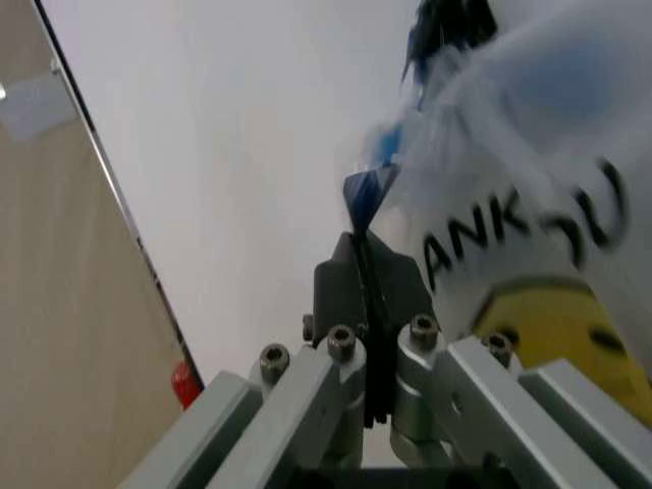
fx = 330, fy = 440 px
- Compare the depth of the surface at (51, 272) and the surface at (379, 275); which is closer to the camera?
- the surface at (379, 275)
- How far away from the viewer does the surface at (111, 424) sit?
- ~1713 mm
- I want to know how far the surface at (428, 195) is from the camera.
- ~249 mm
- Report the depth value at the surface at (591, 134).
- ~182 mm
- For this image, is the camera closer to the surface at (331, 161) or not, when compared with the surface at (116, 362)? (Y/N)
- Y
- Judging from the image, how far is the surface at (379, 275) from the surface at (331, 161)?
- ~224 mm
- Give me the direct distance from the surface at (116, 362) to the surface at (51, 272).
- ~459 mm
